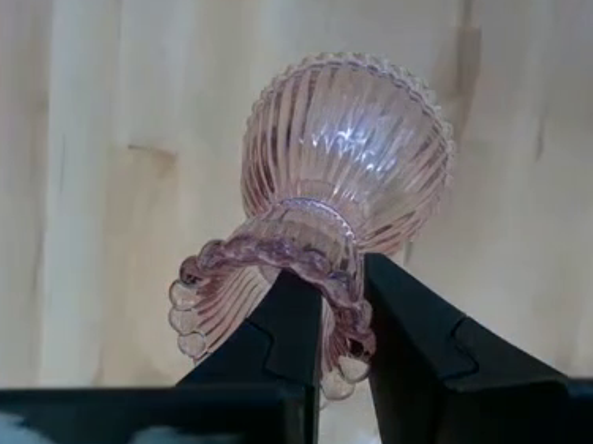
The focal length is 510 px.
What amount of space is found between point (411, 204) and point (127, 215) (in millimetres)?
214

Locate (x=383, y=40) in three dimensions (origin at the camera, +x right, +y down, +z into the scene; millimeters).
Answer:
(44, -91, 253)

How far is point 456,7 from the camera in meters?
0.24

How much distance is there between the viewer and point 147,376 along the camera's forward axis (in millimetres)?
319

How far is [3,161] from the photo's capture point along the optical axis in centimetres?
32.3

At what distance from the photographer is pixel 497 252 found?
255 mm

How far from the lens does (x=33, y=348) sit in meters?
0.34

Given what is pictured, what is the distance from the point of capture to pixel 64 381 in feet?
1.10

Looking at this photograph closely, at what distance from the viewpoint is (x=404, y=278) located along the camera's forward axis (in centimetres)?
9.2

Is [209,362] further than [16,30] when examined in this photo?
No

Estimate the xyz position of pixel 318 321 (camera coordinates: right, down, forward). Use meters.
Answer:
(0.003, 0.014, 0.075)

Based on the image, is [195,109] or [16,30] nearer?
[195,109]

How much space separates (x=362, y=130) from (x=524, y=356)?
81mm

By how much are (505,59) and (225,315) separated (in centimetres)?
20.3

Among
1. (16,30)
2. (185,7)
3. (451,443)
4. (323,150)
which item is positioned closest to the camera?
(451,443)

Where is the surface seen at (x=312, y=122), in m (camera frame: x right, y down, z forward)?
(0.004, -0.027, 0.135)

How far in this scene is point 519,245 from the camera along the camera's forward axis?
0.25 meters

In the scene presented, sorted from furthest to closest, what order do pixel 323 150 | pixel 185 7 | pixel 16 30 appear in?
pixel 16 30 → pixel 185 7 → pixel 323 150

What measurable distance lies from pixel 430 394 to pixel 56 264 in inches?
12.08

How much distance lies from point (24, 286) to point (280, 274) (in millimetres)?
296

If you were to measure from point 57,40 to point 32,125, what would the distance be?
5.5 centimetres

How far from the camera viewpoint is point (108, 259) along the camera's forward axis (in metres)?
0.31

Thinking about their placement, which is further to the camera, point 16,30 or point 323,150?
point 16,30
